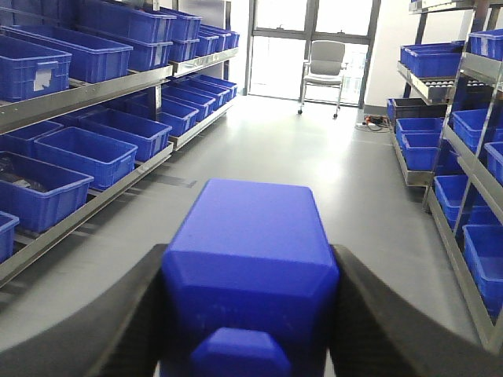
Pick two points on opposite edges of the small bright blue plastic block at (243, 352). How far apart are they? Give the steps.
Physical size ≈ 2.0 cm
Endpoints: (193, 352), (283, 352)
Size in the image = 283 - 193 = 90 px
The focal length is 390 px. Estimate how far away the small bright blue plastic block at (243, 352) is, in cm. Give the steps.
Depth = focal length * physical size / size in the image = 390 * 2.0 / 90 = 8.7 cm
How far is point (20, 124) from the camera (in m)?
1.400
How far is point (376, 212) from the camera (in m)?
2.469
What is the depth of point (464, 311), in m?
1.636
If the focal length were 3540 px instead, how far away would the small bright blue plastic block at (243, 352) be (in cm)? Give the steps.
Depth = focal length * physical size / size in the image = 3540 * 2.0 / 90 = 78.7 cm
